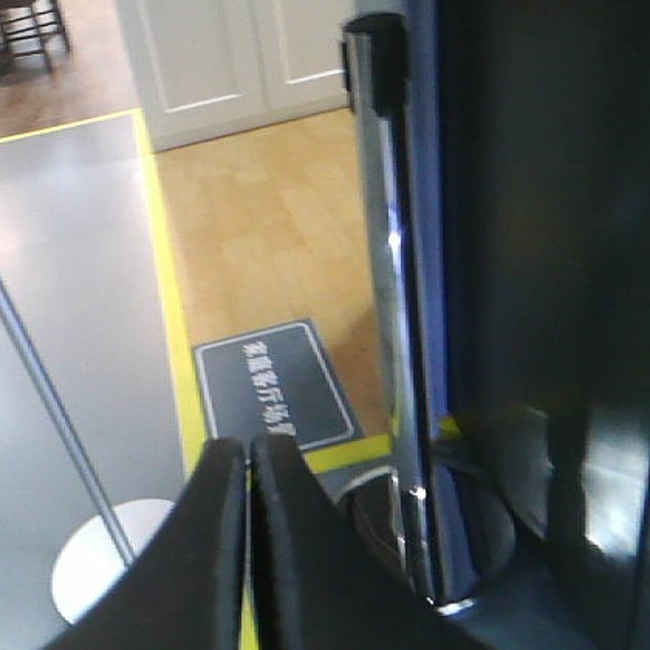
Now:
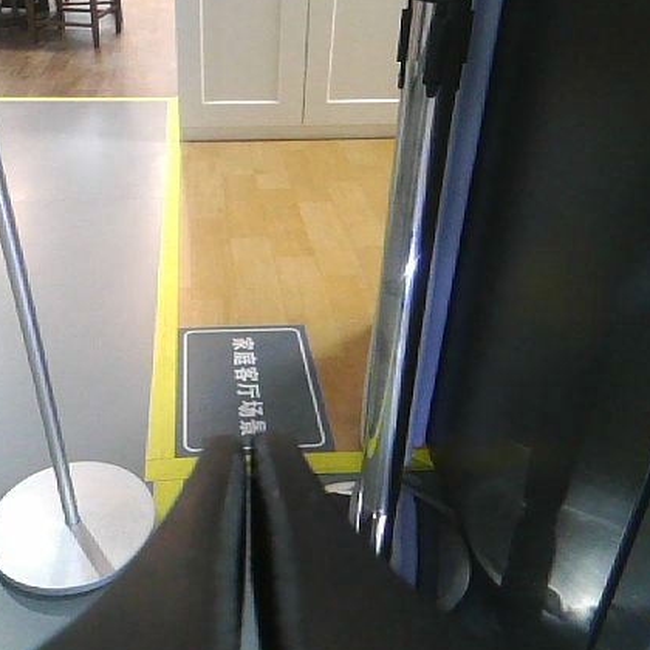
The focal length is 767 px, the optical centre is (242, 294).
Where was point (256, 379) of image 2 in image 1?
[275, 383]
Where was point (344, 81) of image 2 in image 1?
[300, 58]
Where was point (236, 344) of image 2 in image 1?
[248, 351]
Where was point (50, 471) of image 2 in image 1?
[98, 518]
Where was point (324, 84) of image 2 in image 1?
[281, 65]
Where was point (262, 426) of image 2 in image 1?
[290, 428]
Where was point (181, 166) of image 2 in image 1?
[158, 179]
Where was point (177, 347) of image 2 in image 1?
[193, 366]
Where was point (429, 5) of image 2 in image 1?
[364, 36]
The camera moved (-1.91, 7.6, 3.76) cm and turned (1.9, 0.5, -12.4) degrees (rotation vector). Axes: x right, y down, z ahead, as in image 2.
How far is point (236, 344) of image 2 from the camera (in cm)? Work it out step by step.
In image 1: (248, 351)
Lens distortion: small
With the camera's turn undone = (248, 351) rotated by (-1.9, -0.5, 12.4) degrees = (226, 376)
Parallax in y = 376 - 344 = 32 px
Pixels from centre = 376 - 294 = 82 px
Depth = (focal length · move down - pixels from centre · move ahead) / parallax = (767 · 7.6 - 82 · 3.76) / 32 = (5829.2 - 308.32) / 32 = 5520.88 / 32 = 172.5 cm
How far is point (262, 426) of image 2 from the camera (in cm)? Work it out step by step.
In image 1: (290, 428)
Lens distortion: small
With the camera's turn undone = (290, 428) rotated by (-1.9, -0.5, 12.4) degrees = (251, 461)
Parallax in y = 461 - 426 = 35 px
Pixels from centre = 461 - 294 = 167 px
Depth = (focal length · move down - pixels from centre · move ahead) / parallax = (767 · 7.6 - 167 · 3.76) / 35 = (5829.2 - 627.92) / 35 = 5201.28 / 35 = 148.6 cm
